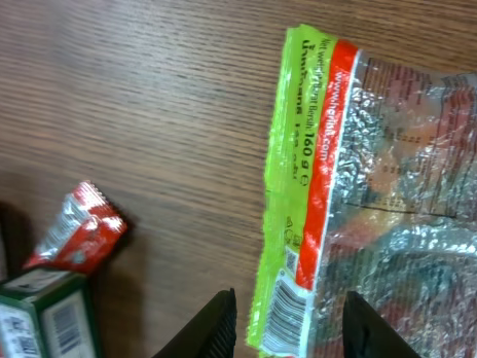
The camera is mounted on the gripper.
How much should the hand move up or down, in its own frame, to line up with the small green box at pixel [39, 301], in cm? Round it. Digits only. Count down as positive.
3
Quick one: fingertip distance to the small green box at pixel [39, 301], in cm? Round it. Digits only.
12
